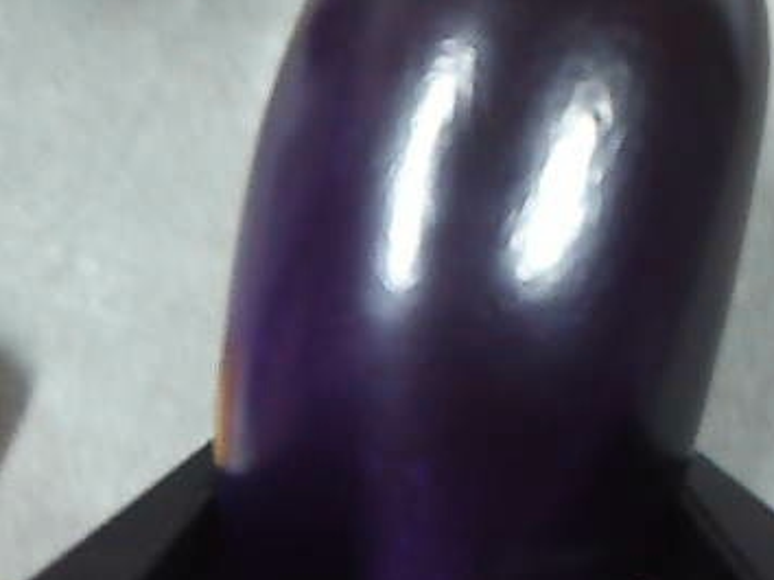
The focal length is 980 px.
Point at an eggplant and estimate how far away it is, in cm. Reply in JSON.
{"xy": [508, 158], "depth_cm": 8.0}
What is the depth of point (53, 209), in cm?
34.2
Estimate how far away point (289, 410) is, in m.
0.088
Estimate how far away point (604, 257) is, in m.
0.082
